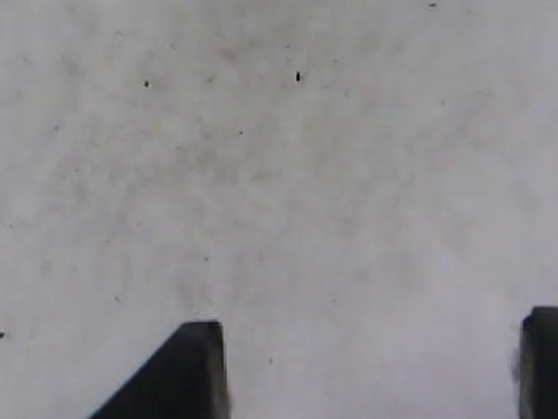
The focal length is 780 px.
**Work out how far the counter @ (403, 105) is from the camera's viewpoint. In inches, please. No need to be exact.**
12

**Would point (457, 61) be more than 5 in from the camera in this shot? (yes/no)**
yes

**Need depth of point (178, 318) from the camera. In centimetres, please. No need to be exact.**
35

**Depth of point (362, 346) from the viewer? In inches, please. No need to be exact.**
12

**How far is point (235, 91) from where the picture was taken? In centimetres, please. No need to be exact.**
35

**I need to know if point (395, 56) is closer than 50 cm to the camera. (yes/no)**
yes

